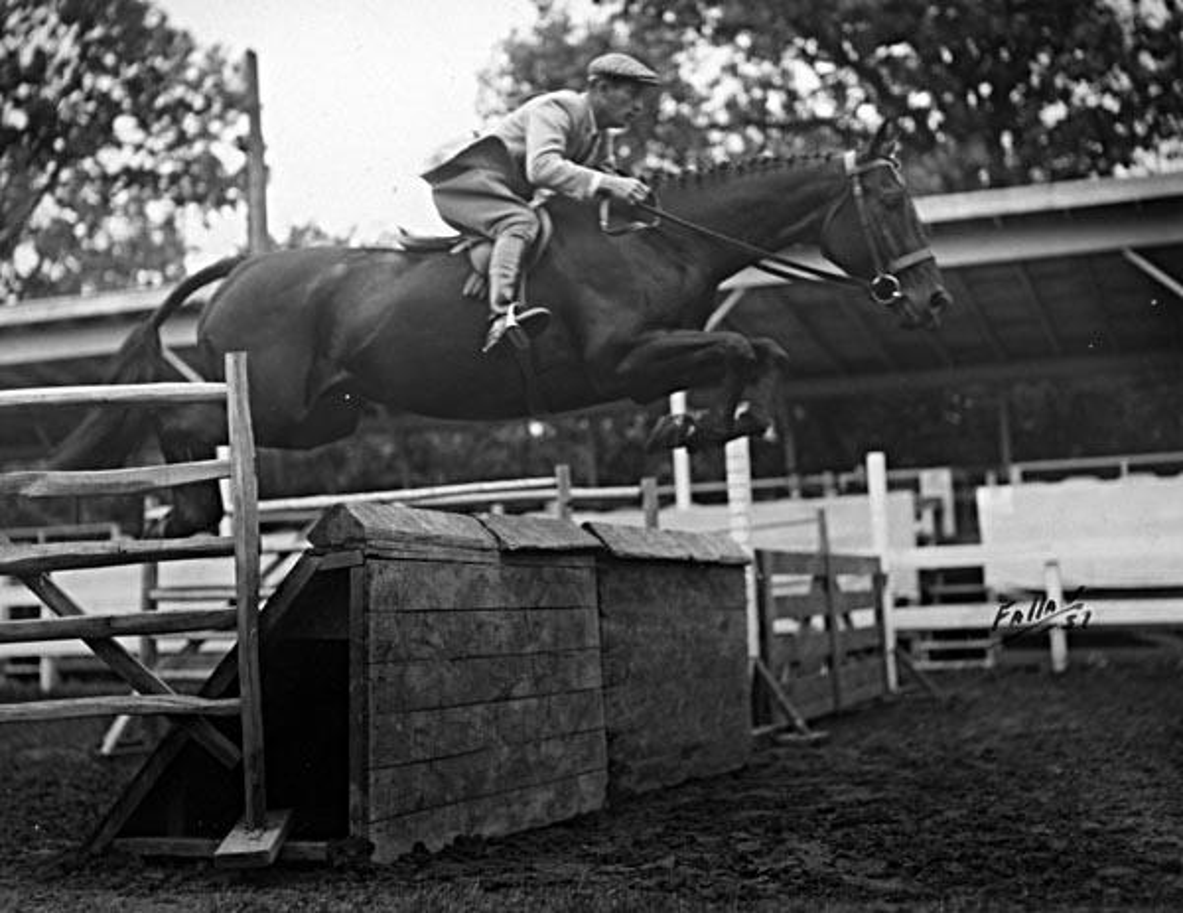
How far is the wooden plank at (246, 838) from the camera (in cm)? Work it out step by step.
Edges: (215, 860), (290, 811)
Physical size ≈ 23.8 cm
Size in pixels = √((290 - 215)² + (860 - 811)²) = 90 px
Focal length ≈ 1520 px
Distance from the camera = focal length · physical size / size in pixels = 1520 · 23.8 / 90 = 402.0 cm
